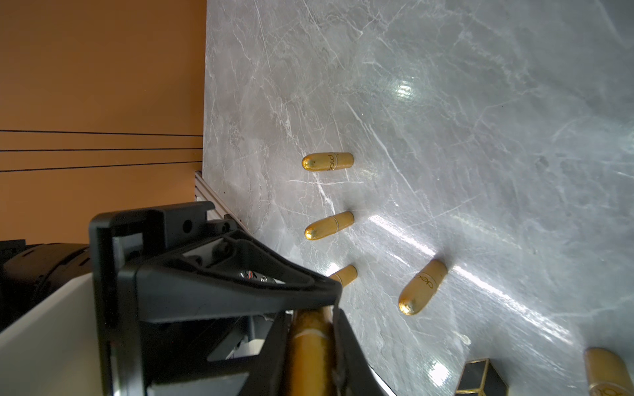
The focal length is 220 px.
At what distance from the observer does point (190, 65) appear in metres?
0.53

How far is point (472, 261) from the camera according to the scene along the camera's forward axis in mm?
200

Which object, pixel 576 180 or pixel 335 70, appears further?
pixel 335 70

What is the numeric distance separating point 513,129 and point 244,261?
8.22 inches

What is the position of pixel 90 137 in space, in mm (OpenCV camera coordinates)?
(-488, -122, 465)

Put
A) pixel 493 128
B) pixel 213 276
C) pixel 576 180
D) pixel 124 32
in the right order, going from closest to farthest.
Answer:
pixel 213 276, pixel 576 180, pixel 493 128, pixel 124 32

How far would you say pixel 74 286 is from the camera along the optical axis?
86 millimetres

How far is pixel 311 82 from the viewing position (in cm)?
29.6

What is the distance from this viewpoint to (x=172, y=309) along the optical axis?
8.7 centimetres

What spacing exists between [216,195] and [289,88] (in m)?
0.35

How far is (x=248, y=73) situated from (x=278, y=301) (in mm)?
406

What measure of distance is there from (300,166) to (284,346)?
0.901ft

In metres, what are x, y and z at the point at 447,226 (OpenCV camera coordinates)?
(0.119, 0.024, 0.210)

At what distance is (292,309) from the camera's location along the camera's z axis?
0.09m

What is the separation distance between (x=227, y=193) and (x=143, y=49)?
335 millimetres

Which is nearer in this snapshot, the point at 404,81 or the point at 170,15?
the point at 404,81

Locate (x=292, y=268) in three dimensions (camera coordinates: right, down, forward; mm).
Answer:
(-13, 34, 117)

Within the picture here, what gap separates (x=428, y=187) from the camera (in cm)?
21.5

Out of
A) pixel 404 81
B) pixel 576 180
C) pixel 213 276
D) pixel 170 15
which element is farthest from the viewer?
pixel 170 15

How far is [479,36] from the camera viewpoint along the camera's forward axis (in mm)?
174

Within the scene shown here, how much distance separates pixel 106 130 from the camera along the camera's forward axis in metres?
0.48

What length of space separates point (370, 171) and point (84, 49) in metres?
0.57
